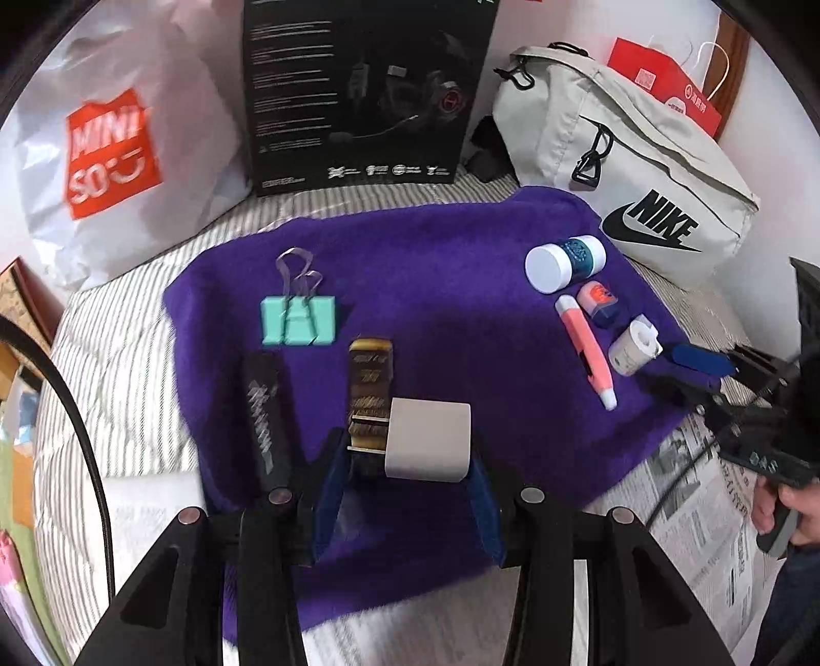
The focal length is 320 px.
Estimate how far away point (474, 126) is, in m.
0.32
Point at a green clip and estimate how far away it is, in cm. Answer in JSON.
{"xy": [286, 317], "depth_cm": 16.7}
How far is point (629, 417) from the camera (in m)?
0.17
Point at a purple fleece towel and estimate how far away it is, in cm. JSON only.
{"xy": [428, 278], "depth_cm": 21.4}
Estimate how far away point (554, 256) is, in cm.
19.7
